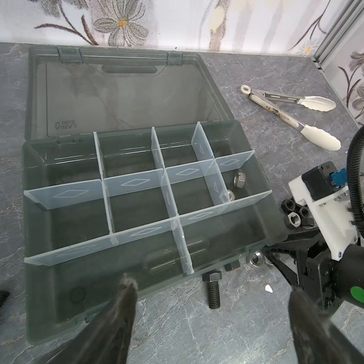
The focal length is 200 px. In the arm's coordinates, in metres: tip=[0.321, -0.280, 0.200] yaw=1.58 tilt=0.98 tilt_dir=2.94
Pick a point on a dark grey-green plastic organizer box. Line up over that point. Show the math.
Dark grey-green plastic organizer box: at (40, 314)
Where the gripper would land: (163, 295)
Error right in the picture ≈ -0.115 m
Error up in the picture ≈ -0.014 m
Picture right, in the arm's axes = (cos(yaw), sin(yaw)) = (cos(1.58), sin(1.58)) = (-0.009, 1.000)
Picture up, in the arm's axes = (-sin(yaw), cos(yaw)) = (-1.000, -0.009)
Move = error right · picture right + error up · picture up = -0.115 · (-0.009, 1.000) + (-0.014) · (-1.000, -0.009) = (0.015, -0.115) m
New position = tip + move = (0.321, -0.280) + (0.015, -0.115) = (0.336, -0.395) m
Length of the move = √(0.015² + (-0.115)²) = 0.116 m
Lined up already (within 0.02 m)? 0.116 ≥ 0.02, so no
